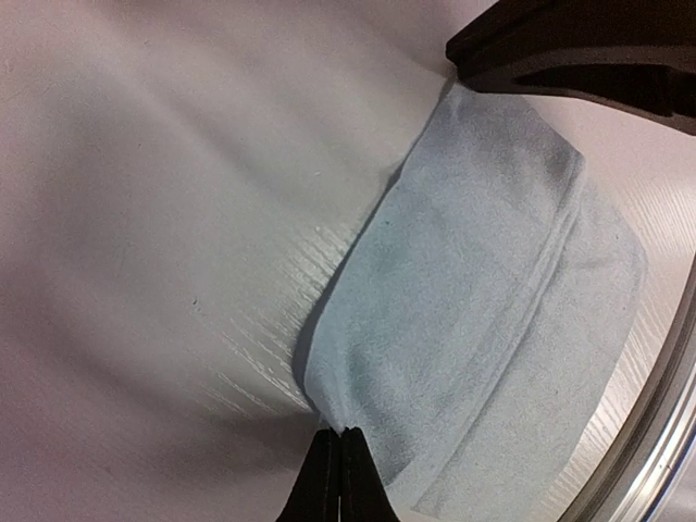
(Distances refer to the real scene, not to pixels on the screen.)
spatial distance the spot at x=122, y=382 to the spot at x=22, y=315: 1.3in
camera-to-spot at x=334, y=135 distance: 3.7in
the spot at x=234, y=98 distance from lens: 3.4in
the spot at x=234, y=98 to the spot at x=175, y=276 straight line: 1.9in
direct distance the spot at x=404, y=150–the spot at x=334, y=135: 0.8in
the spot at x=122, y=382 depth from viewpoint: 3.2in
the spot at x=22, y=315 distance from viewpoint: 2.9in
